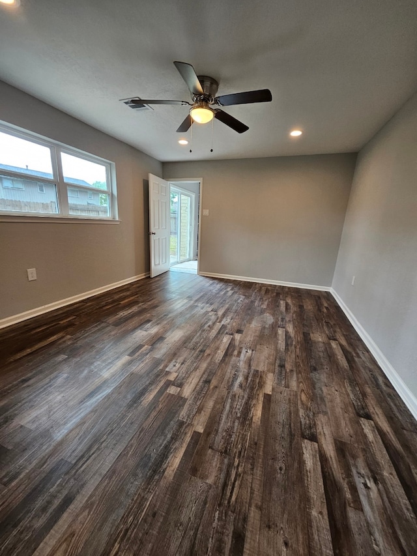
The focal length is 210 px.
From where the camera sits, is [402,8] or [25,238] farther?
[25,238]

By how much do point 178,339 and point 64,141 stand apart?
288cm

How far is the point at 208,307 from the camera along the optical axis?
317 cm

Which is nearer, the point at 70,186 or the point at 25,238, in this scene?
the point at 25,238

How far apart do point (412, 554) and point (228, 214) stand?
4.49 m

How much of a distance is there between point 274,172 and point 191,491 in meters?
4.54

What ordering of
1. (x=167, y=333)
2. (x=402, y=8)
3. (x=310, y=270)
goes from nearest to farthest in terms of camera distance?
(x=402, y=8) → (x=167, y=333) → (x=310, y=270)

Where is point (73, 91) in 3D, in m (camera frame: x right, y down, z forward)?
(-1.39, -1.93, 2.21)

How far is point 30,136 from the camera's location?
246 centimetres

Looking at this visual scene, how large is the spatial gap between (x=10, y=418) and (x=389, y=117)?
4.36m

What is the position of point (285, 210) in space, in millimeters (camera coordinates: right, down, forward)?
(1517, -1332, 4191)

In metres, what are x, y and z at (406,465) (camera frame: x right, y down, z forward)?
(1.08, 1.02, 1.16)

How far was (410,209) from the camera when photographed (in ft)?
6.22

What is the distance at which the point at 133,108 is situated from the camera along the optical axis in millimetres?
2414

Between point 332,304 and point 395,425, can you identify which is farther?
point 332,304

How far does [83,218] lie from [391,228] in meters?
3.83

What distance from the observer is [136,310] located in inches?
115

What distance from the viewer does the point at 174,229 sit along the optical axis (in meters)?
6.27

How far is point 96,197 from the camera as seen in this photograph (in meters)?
3.39

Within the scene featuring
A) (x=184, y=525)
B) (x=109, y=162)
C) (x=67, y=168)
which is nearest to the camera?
(x=184, y=525)

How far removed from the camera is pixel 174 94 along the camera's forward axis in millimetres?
2213

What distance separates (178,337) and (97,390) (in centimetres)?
90

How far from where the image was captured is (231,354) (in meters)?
2.06
